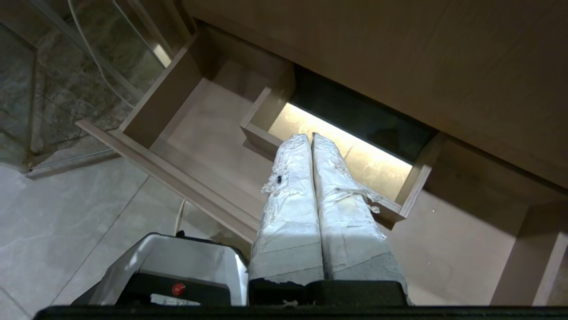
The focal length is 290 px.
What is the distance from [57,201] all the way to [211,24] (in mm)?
850

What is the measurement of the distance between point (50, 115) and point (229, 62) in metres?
0.821

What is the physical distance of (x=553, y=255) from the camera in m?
0.547

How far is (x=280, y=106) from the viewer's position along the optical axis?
2.609ft

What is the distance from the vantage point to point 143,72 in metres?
0.837

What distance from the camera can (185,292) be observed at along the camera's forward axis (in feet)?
2.237

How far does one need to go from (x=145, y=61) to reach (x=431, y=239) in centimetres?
89.1

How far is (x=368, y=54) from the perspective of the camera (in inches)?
19.56

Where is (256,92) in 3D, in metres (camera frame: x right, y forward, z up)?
(-0.083, 0.818, 0.193)

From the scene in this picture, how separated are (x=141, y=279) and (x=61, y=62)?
1060 mm

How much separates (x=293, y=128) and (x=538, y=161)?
0.525 m

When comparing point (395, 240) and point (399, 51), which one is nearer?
point (399, 51)

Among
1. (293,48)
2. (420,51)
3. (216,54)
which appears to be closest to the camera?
(420,51)

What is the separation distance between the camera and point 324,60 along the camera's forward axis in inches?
22.87

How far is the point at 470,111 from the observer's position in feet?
1.582

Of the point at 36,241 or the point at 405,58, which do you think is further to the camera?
the point at 36,241

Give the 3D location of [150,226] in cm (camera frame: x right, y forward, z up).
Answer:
(-45.9, 98.0, -22.5)

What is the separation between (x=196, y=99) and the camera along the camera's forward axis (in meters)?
0.835

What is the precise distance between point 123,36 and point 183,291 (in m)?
0.653

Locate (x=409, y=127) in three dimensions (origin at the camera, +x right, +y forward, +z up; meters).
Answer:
(0.332, 0.773, 0.088)

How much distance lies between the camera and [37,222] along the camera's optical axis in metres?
1.018

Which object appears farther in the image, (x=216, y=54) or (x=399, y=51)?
(x=216, y=54)

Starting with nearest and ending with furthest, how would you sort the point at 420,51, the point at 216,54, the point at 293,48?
the point at 420,51
the point at 293,48
the point at 216,54
